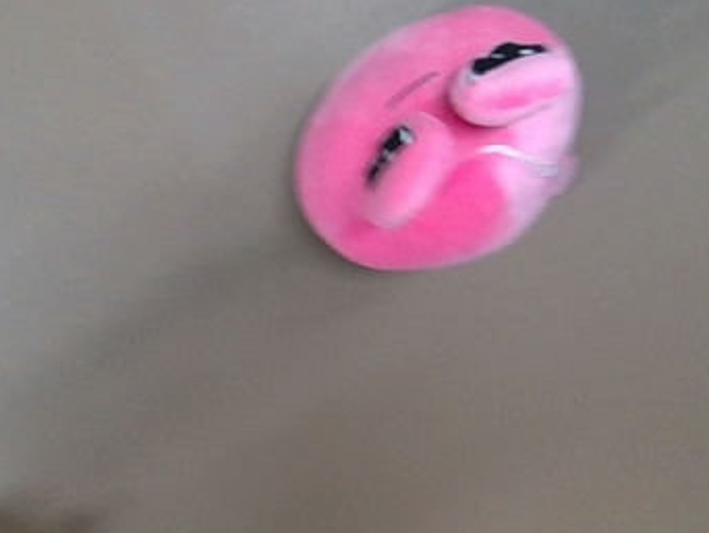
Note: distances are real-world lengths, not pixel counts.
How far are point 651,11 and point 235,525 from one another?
51.8cm

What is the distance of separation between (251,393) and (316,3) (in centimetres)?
30.8

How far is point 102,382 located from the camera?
0.650m

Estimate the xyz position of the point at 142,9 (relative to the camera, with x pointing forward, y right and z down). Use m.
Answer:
(0.573, -0.155, -0.187)

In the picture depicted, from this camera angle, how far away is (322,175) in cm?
54.4

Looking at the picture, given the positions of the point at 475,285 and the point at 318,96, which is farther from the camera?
the point at 475,285

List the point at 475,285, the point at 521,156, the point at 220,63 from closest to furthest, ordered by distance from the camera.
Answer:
the point at 521,156 → the point at 220,63 → the point at 475,285

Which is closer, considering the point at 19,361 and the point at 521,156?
the point at 521,156

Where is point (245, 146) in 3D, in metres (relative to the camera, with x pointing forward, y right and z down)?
(0.602, -0.083, -0.090)

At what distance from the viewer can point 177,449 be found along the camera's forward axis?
0.667m

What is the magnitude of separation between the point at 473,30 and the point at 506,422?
0.319 m

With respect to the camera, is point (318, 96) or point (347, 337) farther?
point (347, 337)

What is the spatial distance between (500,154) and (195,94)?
0.783 feet

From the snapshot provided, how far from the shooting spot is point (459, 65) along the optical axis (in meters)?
0.473

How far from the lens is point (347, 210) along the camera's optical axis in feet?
1.728

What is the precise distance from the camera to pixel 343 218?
53.8 centimetres

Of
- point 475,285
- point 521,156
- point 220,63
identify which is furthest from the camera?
point 475,285

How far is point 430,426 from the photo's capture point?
66.6cm

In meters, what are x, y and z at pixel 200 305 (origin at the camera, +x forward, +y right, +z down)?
(0.634, -0.124, 0.032)

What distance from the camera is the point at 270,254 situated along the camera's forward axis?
0.624 m

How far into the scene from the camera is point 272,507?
683 mm

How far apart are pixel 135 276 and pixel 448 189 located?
0.904 feet

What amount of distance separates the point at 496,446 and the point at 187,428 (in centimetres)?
25.6
